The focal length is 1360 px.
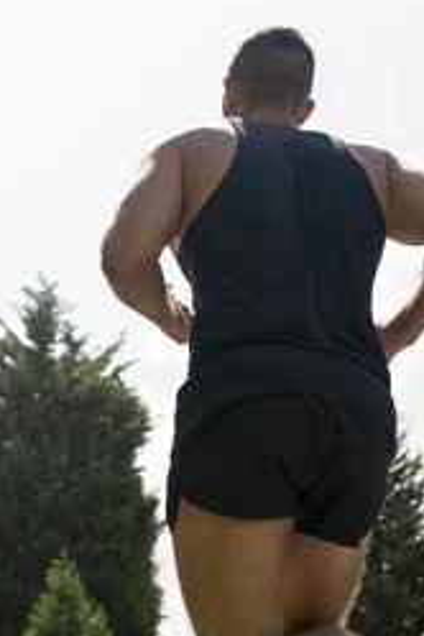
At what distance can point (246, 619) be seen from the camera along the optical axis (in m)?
2.70

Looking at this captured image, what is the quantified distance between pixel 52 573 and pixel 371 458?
13695 millimetres

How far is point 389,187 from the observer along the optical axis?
324 cm

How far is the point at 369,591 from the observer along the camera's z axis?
803 inches

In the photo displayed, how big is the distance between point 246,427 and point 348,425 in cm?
24

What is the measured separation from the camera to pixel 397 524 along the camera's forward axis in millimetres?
21031

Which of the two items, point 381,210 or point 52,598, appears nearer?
point 381,210

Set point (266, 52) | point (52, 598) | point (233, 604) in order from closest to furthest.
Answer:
point (233, 604)
point (266, 52)
point (52, 598)

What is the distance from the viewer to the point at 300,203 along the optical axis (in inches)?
117

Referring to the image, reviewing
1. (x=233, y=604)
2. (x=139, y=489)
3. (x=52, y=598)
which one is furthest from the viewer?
(x=139, y=489)

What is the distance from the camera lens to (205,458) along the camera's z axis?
2741 mm

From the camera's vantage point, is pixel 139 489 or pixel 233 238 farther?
pixel 139 489

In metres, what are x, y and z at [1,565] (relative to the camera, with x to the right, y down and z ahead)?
(-2.88, 3.39, 18.56)

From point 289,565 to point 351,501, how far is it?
209 mm

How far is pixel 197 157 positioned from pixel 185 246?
19 cm

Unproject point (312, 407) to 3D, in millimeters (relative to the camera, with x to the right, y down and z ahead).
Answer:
(206, 183, 2786)

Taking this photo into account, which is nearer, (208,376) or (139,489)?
(208,376)

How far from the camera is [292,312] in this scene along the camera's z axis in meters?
2.85

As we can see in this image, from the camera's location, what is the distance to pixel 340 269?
2971 mm

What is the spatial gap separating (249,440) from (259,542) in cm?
21

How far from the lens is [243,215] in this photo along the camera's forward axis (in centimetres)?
291

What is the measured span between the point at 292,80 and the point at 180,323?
0.64 m

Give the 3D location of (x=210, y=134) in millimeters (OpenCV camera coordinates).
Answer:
(-3, -403, 2996)
